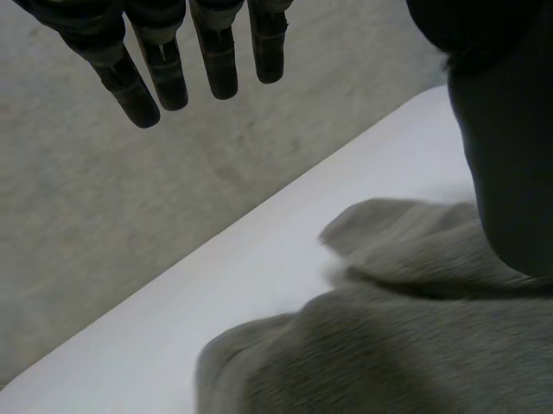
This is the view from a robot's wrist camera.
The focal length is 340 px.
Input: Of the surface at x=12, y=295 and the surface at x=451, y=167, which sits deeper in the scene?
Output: surface at x=12, y=295
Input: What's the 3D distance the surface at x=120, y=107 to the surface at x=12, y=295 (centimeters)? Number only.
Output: 39.9
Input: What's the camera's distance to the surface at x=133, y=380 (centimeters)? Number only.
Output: 42.4
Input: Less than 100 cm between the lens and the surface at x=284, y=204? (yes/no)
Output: yes
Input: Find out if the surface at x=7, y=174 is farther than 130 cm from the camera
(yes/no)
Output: no
